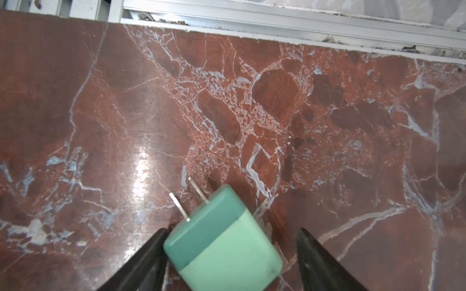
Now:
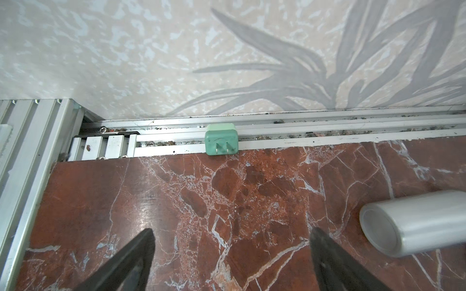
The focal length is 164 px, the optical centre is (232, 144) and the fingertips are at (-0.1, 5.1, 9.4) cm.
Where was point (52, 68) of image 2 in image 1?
out of view
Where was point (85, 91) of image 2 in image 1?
out of view
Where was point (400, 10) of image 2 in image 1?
out of view
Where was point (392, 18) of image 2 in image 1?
out of view
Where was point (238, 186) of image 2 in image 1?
[297, 104]
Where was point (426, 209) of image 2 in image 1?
out of view
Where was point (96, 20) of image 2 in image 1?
out of view
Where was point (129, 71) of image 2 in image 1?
out of view
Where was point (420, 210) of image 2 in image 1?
out of view
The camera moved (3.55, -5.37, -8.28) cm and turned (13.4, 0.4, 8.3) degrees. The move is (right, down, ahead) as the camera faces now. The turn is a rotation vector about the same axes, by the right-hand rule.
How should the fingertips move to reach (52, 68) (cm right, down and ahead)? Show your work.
Same point in image 1: out of view, so can't triangulate
Estimated depth ≈ 19.2 cm
Right of the camera ≈ -21.1 cm
Down from the camera ≈ -8.4 cm
From the fingertips = (right, down, depth) − fingertips = (-21.1, -8.4, 19.2) − (-0.1, 5.1, 9.4) = (-21.0, -13.5, 9.8) cm
Between the fingers? no
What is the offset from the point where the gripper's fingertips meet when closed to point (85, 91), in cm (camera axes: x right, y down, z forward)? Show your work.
Same point in image 1: out of view, so can't triangulate
Estimated depth ≈ 22.6 cm
Right of the camera ≈ -20.3 cm
Down from the camera ≈ -6.9 cm
From the fingertips = (right, down, depth) − fingertips = (-20.3, -6.9, 22.6) − (-0.1, 5.1, 9.4) = (-20.2, -12.0, 13.2) cm
Between the fingers? no
